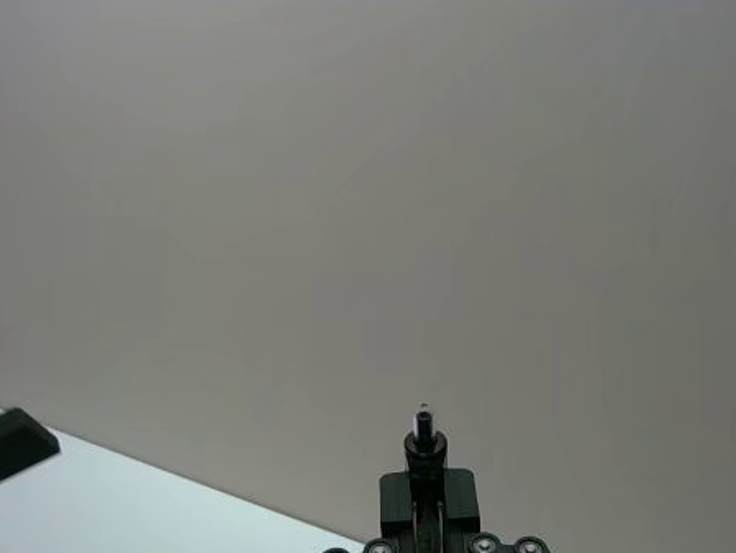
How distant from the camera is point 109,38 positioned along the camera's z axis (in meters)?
0.538

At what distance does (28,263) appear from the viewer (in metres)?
0.701

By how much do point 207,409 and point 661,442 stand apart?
412 mm

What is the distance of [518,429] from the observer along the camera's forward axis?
456 mm

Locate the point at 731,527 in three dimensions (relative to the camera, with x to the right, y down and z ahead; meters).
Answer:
(0.235, 0.162, 0.394)

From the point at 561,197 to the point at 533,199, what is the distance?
0.018 meters

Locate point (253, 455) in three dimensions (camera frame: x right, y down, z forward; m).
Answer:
(-0.108, 0.170, 0.616)

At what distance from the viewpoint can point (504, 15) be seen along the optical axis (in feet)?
1.228

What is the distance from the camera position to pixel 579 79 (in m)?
0.363

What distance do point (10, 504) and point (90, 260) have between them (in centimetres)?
25.6

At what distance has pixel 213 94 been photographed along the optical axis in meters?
0.503

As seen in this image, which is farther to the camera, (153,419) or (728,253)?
(153,419)

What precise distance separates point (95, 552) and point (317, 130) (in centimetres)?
42.4

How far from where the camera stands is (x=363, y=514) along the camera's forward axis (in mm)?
566

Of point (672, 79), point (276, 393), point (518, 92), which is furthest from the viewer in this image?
point (276, 393)

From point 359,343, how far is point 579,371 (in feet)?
0.562

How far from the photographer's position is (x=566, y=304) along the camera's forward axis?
16.08 inches

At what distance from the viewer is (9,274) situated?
72.9cm

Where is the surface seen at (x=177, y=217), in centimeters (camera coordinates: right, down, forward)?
(-16.1, -5.0, 56.4)

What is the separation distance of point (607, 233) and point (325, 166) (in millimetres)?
204

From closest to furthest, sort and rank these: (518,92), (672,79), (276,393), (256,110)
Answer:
(672,79) → (518,92) → (256,110) → (276,393)

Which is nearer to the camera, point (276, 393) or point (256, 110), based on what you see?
point (256, 110)

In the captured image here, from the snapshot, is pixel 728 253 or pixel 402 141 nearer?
pixel 728 253
